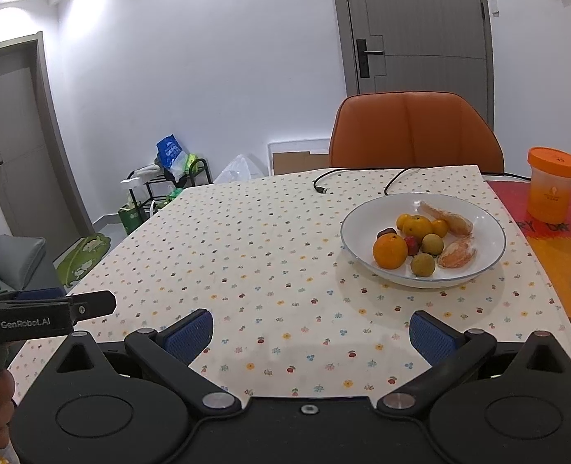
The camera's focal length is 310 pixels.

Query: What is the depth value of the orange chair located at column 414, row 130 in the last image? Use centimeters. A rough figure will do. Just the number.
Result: 72
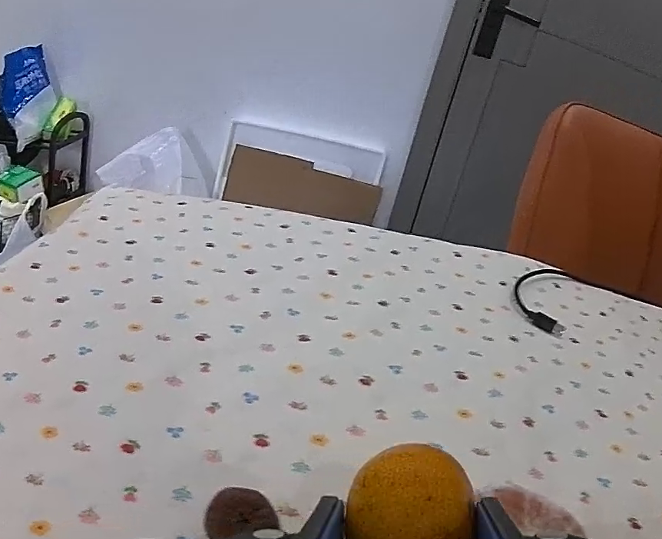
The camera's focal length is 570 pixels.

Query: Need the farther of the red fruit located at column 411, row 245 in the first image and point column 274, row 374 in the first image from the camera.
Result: red fruit located at column 411, row 245 in the first image
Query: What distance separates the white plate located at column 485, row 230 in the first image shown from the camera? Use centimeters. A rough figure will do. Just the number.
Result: 33
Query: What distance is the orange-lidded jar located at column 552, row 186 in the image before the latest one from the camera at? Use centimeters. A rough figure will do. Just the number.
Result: 33
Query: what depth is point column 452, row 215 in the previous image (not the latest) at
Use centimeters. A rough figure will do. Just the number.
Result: 34
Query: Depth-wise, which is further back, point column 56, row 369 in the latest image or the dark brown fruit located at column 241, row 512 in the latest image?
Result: point column 56, row 369 in the latest image
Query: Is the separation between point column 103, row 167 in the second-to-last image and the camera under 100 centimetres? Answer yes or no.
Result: no
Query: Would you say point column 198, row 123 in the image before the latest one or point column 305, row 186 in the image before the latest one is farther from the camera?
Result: point column 198, row 123 in the image before the latest one
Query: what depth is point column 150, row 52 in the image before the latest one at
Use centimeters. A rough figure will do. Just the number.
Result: 172
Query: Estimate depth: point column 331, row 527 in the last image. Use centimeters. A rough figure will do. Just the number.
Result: 12
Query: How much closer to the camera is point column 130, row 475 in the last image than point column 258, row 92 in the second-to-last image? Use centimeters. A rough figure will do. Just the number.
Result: 152
